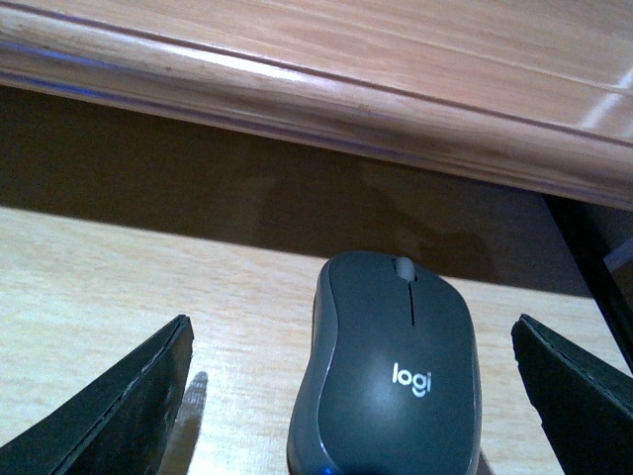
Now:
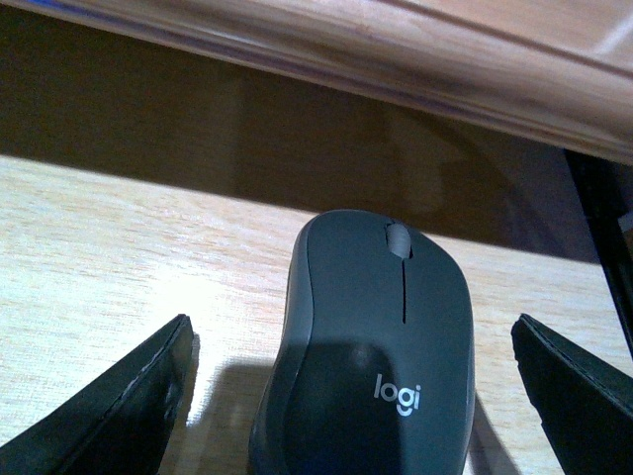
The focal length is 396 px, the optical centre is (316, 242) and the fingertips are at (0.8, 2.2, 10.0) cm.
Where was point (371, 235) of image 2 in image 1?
[381, 265]
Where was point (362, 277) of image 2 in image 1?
[376, 295]
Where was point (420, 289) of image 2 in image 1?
[425, 302]
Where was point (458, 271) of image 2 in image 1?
[457, 294]
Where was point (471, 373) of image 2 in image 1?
[475, 371]
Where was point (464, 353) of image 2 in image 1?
[467, 352]
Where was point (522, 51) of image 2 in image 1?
[481, 117]
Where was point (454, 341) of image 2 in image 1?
[458, 343]
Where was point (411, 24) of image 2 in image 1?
[398, 102]
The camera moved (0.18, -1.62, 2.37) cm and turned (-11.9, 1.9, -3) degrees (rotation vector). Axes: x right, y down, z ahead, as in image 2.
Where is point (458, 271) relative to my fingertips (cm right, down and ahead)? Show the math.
Same point in image 1: (457, 294)
Lens distortion: small
Corrected for the turn = (457, 294) rotated by (11.9, -1.9, 3) degrees = (441, 218)
Disparity in y = 218 - 271 = -53 px
Pixels from centre = 218 - 242 = -24 px
Depth = (focal length × move down - pixels from centre × move ahead) / disparity = (396 × (-1.62) - (-24) × 2.37) / (-53) = (-641.52 - (-56.88)) / (-53) = -584.64 / (-53) = 11.0 cm
Right of the camera = (x - centre x) × depth / focal length = (458 - 316) × 11.0 / 396 = 3.9 cm
Down from the camera = (y - centre y) × depth / focal length = (271 - 242) × 11.0 / 396 = 0.8 cm
Offset = (right, down, depth) - fingertips = (3.9, 0.8, 11.0) - (0.8, 2.2, 10.0) = (3.1, -1.4, 1.0) cm
Between the fingers? no
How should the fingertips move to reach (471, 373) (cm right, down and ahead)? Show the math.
Same point in image 1: (475, 371)
Lens distortion: small
Corrected for the turn = (475, 371) rotated by (11.9, -1.9, 3) degrees = (449, 291)
Disparity in y = 291 - 373 = -82 px
Pixels from centre = 291 - 242 = 49 px
Depth = (focal length × move down - pixels from centre × move ahead) / disparity = (396 × (-1.62) - 49 × 2.37) / (-82) = (-641.52 - 116.13) / (-82) = -757.65 / (-82) = 9.2 cm
Right of the camera = (x - centre x) × depth / focal length = (471 - 316) × 9.2 / 396 = 3.6 cm
Down from the camera = (y - centre y) × depth / focal length = (373 - 242) × 9.2 / 396 = 3.0 cm
Offset = (right, down, depth) - fingertips = (3.6, 3.0, 9.2) - (0.8, 2.2, 10.0) = (2.8, 0.8, -0.8) cm
Between the fingers? maybe
